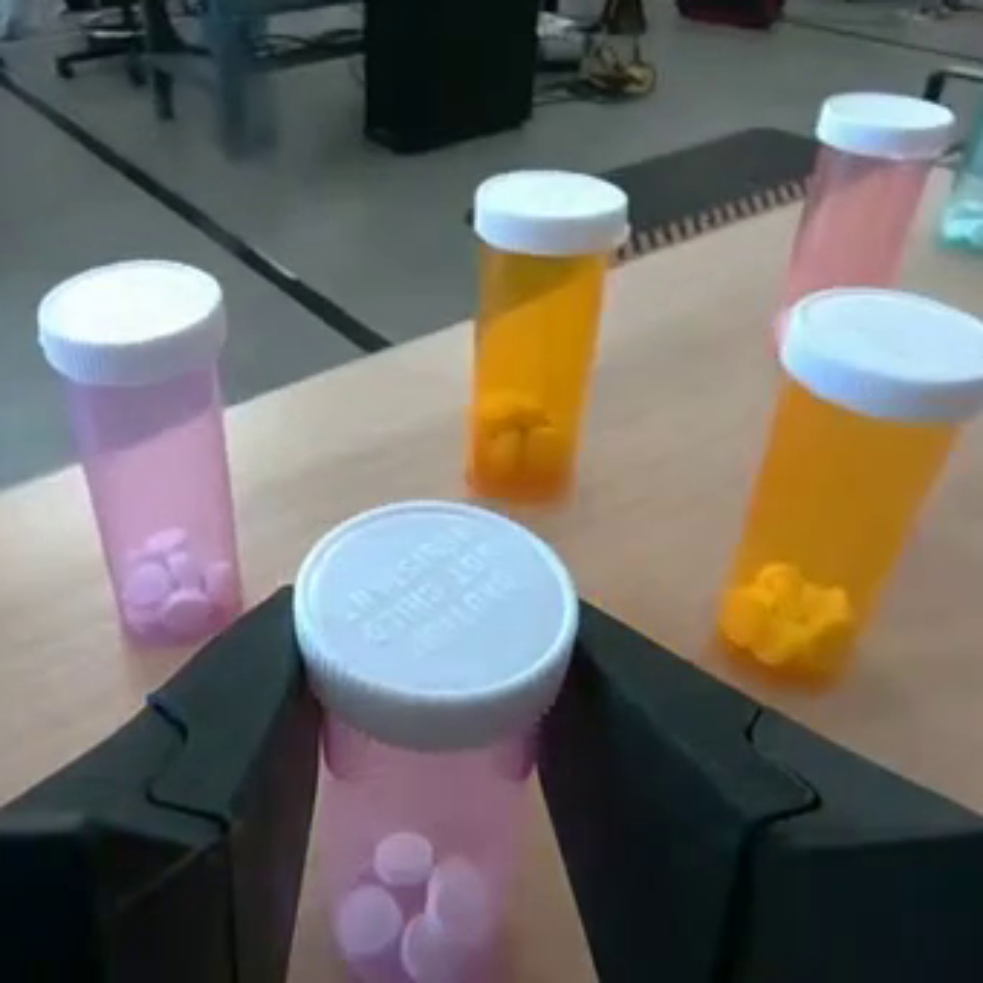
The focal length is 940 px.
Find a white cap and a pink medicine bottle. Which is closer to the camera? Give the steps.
White cap: at (435, 588), depth ≈ 9.0 cm
Pink medicine bottle: at (883, 131), depth ≈ 19.9 cm
Compare the depths: 9.0 < 19.9
Closer to the camera: white cap
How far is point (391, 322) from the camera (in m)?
2.255
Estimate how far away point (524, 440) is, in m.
0.185
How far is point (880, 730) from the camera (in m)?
0.146
